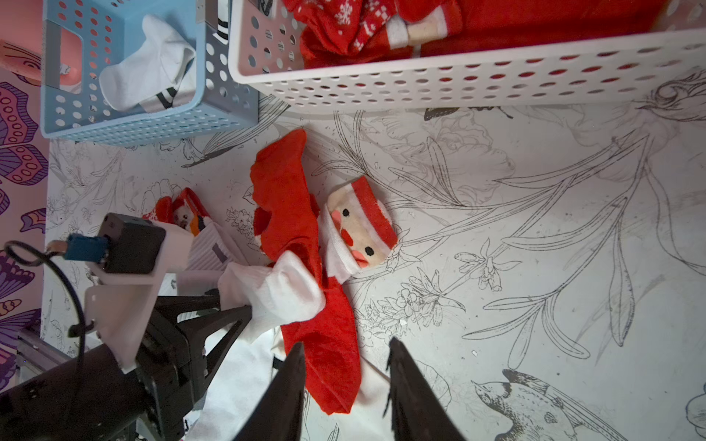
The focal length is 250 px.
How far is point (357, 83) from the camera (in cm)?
17.8
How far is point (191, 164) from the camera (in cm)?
33.5
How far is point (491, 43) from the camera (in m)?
0.187
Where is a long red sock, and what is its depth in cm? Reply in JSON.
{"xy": [286, 198], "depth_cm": 22.2}
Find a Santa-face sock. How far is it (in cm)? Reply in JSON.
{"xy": [362, 229], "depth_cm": 21.5}
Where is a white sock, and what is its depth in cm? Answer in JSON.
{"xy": [282, 290], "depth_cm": 22.2}
